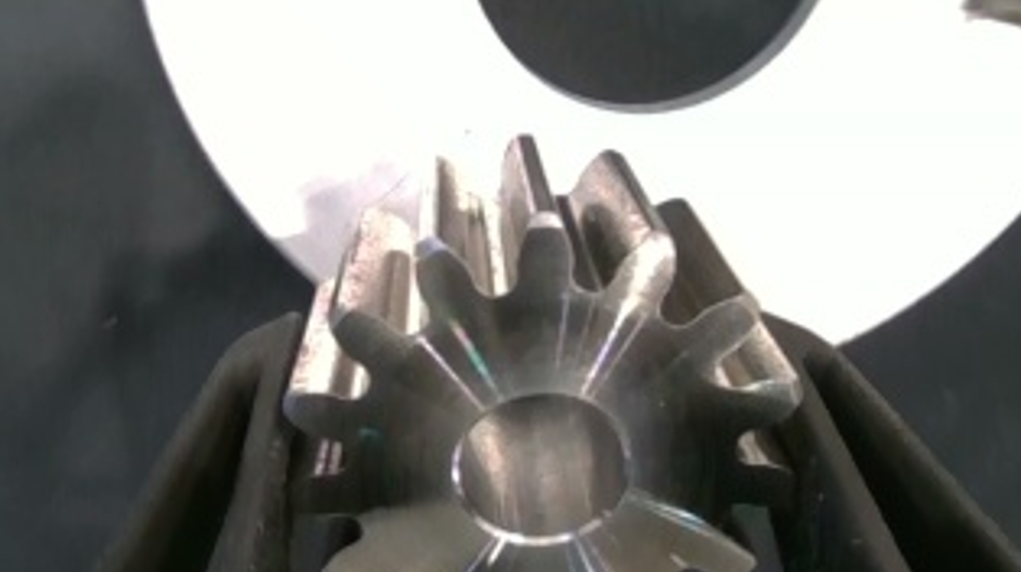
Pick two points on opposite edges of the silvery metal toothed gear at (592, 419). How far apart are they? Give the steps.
Physical span ≈ 4.6 cm
Edge pixels: (304, 341), (768, 468)
Span in pixels = sqrt((768 - 304)^2 + (468 - 341)^2) = 481 px
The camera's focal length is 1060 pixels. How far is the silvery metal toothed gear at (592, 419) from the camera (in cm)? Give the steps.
Distance = focal length * physical span / span in pixels = 1060 * 4.6 / 481 = 10.1 cm
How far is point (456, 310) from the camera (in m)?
0.10
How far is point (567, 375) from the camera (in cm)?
9.8
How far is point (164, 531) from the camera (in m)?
0.09
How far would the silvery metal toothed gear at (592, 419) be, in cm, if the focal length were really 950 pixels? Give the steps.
Distance = focal length * physical span / span in pixels = 950 * 4.6 / 481 = 9.1 cm
